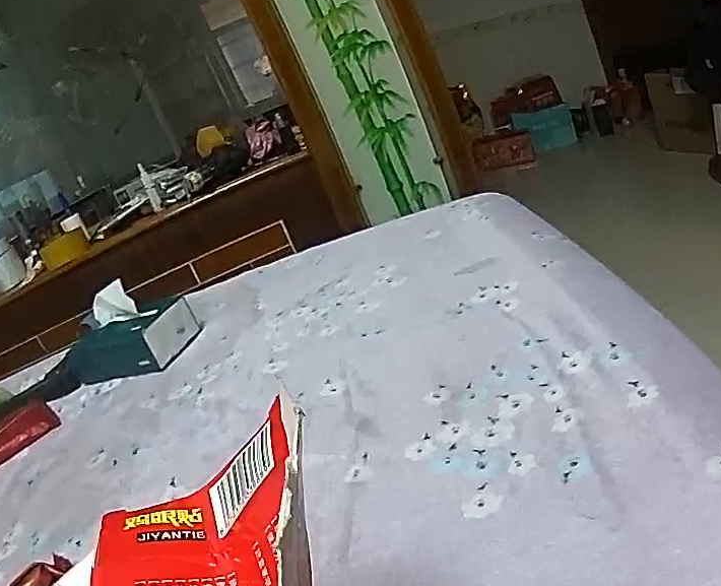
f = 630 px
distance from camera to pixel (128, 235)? About 3.9ft
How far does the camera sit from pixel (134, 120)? About 4.3ft
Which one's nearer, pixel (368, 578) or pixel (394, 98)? Pixel (368, 578)
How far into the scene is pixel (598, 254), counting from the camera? About 8.0ft
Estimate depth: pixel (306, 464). About 1.3ft
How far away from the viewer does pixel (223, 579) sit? About 0.4ft
